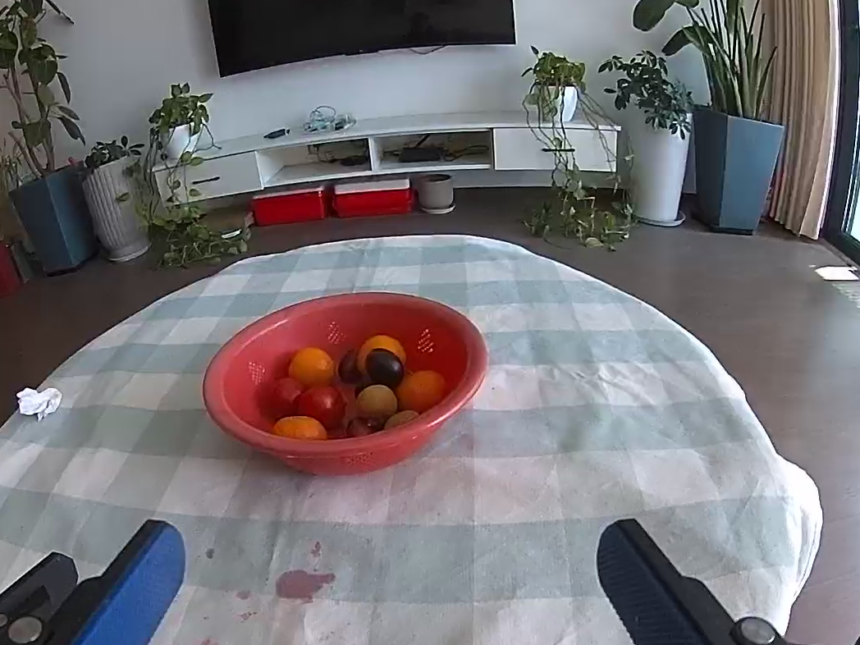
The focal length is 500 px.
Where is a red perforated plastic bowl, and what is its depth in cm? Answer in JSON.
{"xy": [439, 338], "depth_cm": 39.4}
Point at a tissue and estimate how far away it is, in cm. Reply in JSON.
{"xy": [34, 400], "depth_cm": 42.1}
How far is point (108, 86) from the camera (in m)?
1.95
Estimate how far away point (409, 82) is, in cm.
200.1
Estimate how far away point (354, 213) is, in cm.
225.6
